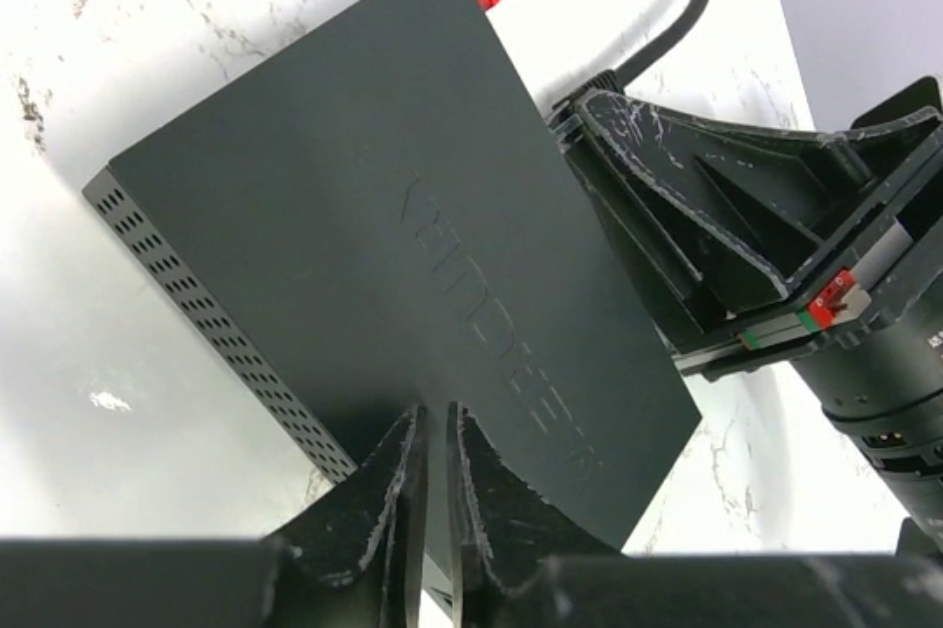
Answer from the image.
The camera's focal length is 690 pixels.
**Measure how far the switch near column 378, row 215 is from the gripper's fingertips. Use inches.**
I'd put it at 1.8 in.

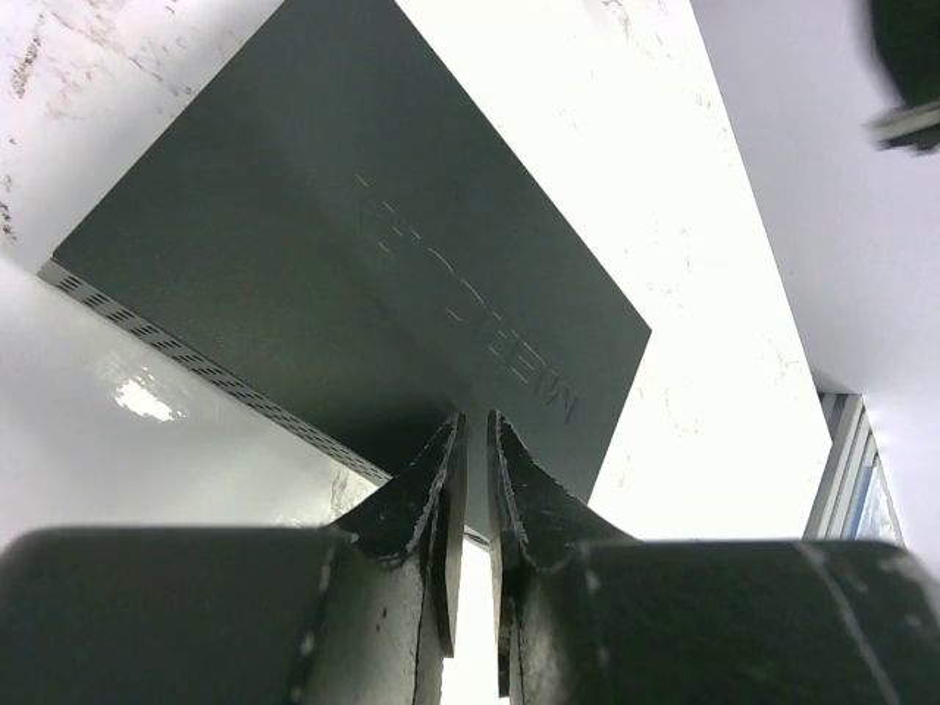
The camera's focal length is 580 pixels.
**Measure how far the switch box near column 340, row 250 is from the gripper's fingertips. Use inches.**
I'd put it at 2.2 in.

